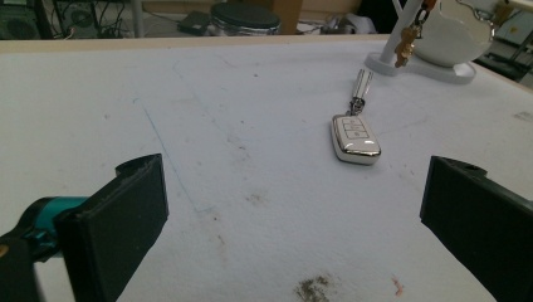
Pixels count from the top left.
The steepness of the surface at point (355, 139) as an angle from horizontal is 4 deg.
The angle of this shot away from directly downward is 50 deg.
